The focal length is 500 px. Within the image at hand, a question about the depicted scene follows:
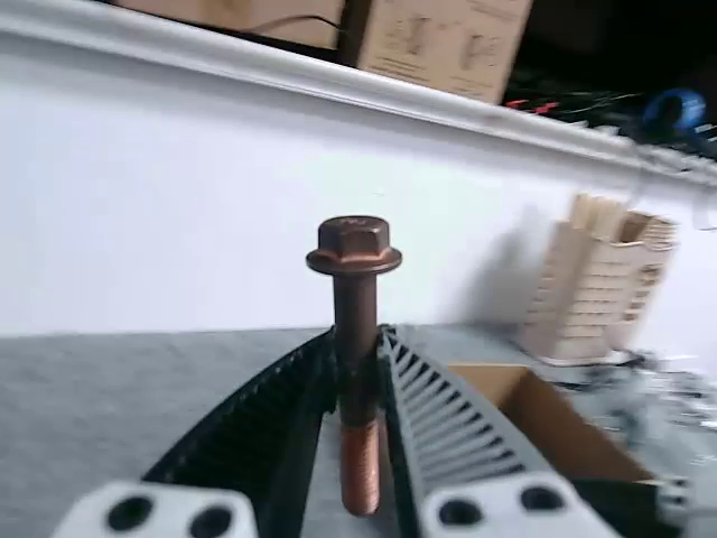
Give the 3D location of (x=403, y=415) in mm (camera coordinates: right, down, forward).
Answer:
(9, 28, 98)

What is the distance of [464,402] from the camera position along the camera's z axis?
0.331 feet

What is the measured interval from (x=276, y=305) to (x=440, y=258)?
218 millimetres

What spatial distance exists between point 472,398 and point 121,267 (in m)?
0.415

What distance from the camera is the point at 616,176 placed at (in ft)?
2.366

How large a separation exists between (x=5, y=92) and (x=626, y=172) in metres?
0.738

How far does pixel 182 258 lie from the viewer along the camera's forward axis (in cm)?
46.8

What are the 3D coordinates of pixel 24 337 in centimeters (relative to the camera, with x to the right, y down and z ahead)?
(-28.7, 5.9, 43.4)

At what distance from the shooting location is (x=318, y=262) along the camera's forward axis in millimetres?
118

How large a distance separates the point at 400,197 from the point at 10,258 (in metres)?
0.371

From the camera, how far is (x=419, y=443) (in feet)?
0.295

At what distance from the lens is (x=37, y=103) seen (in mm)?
382

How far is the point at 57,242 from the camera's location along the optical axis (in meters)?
0.415

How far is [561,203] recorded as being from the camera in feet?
2.283

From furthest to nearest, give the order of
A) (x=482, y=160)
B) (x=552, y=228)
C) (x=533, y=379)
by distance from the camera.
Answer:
(x=552, y=228)
(x=482, y=160)
(x=533, y=379)

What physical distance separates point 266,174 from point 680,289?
77.2cm

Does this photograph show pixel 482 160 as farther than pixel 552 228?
No

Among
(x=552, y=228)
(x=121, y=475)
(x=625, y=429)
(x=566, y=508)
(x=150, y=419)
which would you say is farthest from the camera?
(x=552, y=228)

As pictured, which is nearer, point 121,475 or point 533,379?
point 121,475

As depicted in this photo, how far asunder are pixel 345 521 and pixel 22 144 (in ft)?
1.180

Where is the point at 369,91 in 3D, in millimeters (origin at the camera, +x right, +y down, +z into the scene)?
(10, -172, 490)

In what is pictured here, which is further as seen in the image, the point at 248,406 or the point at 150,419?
the point at 150,419

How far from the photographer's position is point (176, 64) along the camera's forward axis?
1.323 feet
